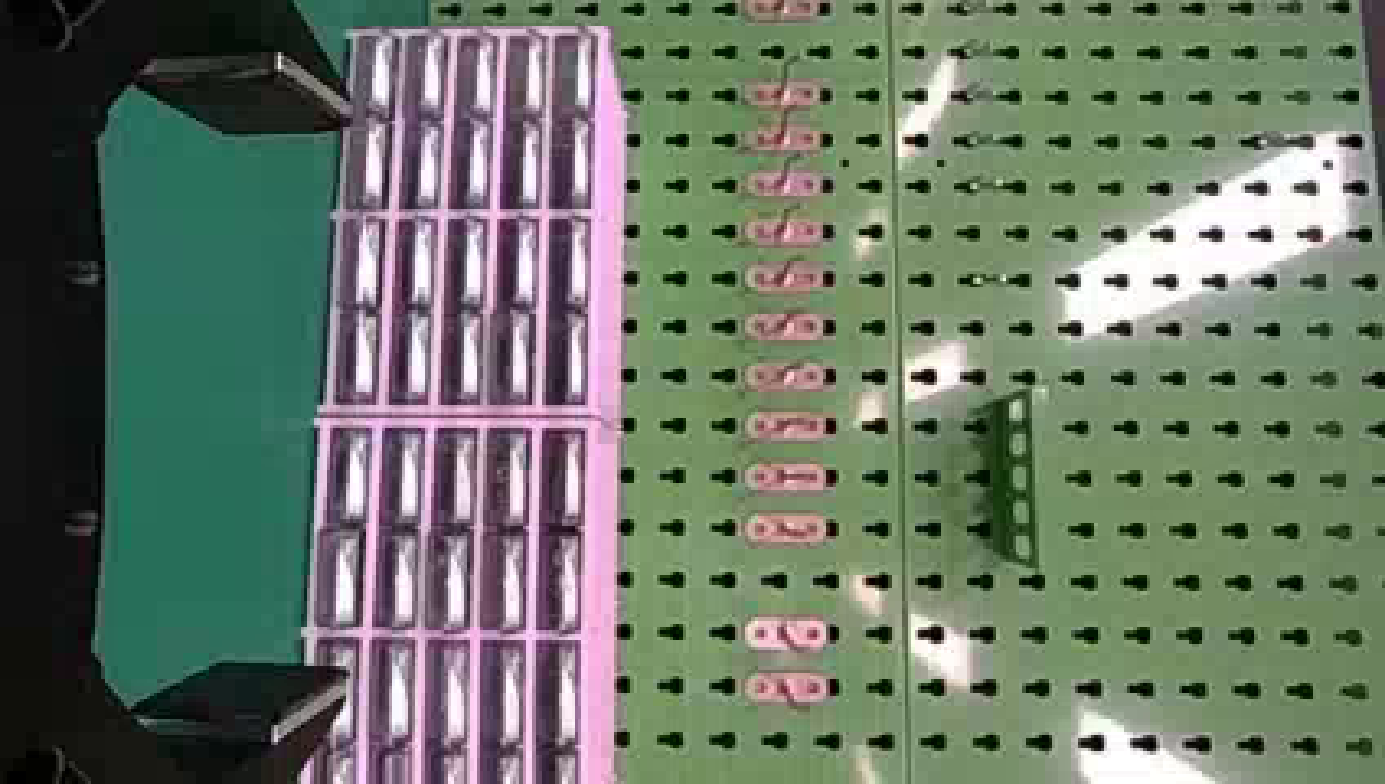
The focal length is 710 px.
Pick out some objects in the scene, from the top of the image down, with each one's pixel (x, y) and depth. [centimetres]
- pink pegboard hook: [759, 93]; 73.9 cm
- pink pegboard hook: [785, 138]; 73.3 cm
- pink pegboard hook: [785, 184]; 72.7 cm
- pink pegboard hook: [785, 230]; 72.1 cm
- pink pegboard hook: [795, 276]; 71.5 cm
- pink pegboard hook: [795, 325]; 70.9 cm
- pink pegboard hook: [762, 377]; 70.4 cm
- pink pegboard hook: [765, 426]; 69.8 cm
- pink pegboard hook: [765, 478]; 69.2 cm
- green metal pegboard: [1086, 488]; 68.3 cm
- pink pegboard hook: [762, 527]; 68.6 cm
- pink pegboard hook: [795, 635]; 67.2 cm
- pink pegboard hook: [798, 690]; 66.5 cm

